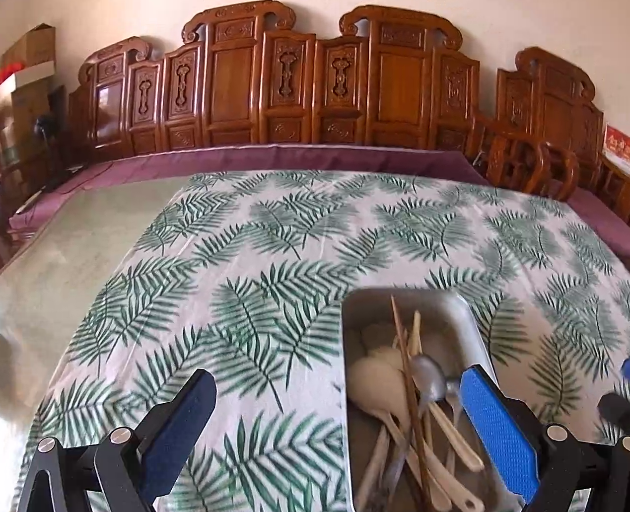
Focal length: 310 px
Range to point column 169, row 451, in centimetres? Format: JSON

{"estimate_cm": 7.2}

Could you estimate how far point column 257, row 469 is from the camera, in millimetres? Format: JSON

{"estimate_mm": 191}

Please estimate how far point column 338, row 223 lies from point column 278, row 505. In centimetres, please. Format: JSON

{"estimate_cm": 39.1}

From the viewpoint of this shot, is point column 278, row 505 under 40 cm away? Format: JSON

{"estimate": true}

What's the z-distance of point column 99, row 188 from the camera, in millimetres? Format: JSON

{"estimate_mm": 672}

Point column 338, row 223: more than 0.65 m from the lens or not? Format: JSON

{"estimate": false}

